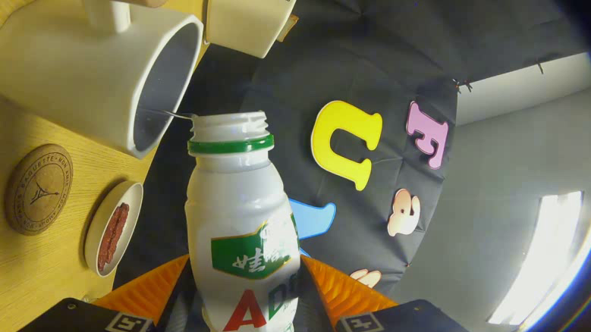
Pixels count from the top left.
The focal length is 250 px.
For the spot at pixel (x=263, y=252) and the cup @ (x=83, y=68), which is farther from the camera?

spot at pixel (x=263, y=252)

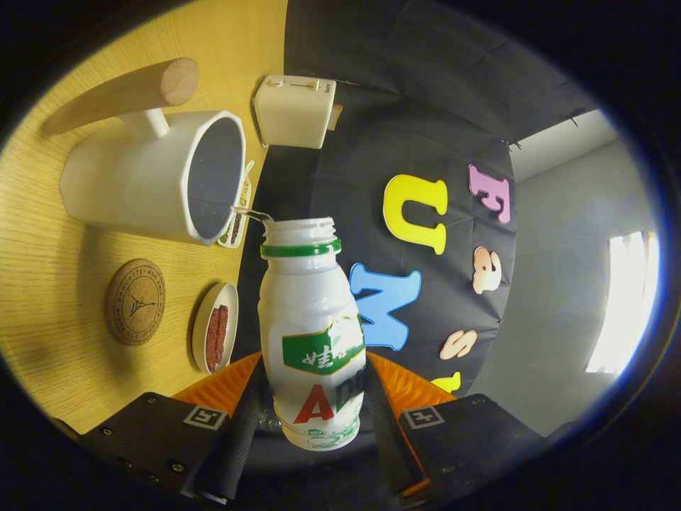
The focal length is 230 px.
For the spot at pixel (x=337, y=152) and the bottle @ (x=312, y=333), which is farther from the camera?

spot at pixel (x=337, y=152)

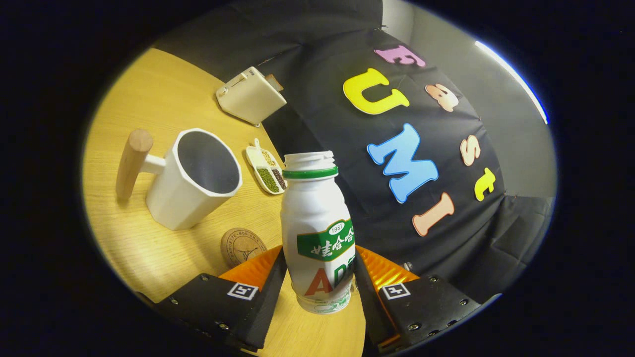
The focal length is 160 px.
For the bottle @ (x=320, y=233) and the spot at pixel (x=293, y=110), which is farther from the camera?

spot at pixel (x=293, y=110)

